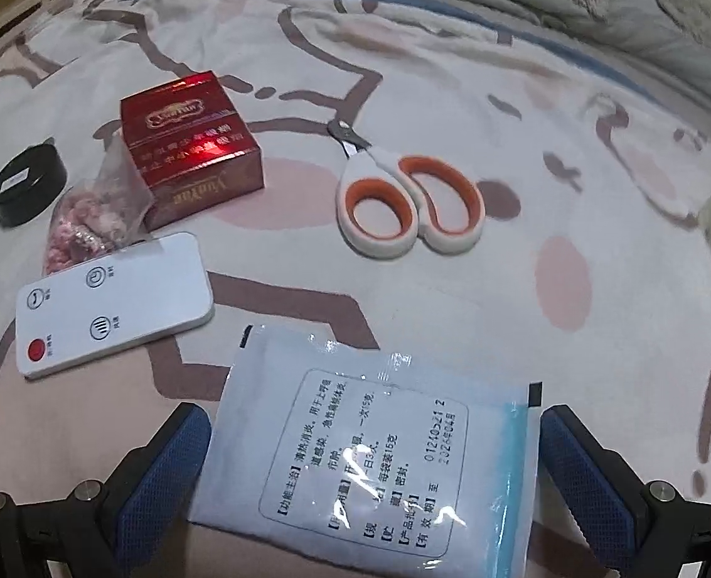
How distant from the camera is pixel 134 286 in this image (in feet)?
0.398

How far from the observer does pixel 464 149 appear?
17.8 cm

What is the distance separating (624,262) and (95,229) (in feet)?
0.750

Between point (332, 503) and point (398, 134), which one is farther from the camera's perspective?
point (398, 134)

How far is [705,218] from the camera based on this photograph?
180 millimetres

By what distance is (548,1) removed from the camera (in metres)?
0.381

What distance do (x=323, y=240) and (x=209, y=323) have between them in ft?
0.170

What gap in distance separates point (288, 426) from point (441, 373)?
49mm

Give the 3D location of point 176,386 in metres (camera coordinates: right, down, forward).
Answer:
(-0.056, 0.030, 0.109)

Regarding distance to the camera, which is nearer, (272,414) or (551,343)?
(272,414)

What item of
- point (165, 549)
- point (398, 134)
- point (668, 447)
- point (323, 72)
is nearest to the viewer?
point (165, 549)

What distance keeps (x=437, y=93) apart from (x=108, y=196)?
18.0cm

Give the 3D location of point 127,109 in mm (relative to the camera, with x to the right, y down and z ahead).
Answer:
(-116, -90, 155)

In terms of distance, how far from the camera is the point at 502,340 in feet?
0.411

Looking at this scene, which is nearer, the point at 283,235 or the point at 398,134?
the point at 283,235

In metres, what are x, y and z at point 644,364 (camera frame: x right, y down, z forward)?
(0.116, 0.030, 0.122)

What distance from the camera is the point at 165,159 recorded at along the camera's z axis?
134 mm

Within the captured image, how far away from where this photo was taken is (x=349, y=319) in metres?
0.127

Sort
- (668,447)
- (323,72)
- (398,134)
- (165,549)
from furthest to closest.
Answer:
(323,72) > (398,134) > (668,447) > (165,549)

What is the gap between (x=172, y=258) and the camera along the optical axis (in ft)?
0.426

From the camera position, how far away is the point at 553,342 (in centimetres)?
12.5

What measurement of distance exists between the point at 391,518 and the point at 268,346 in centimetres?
6.2

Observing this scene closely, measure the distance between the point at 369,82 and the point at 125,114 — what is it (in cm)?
13.9
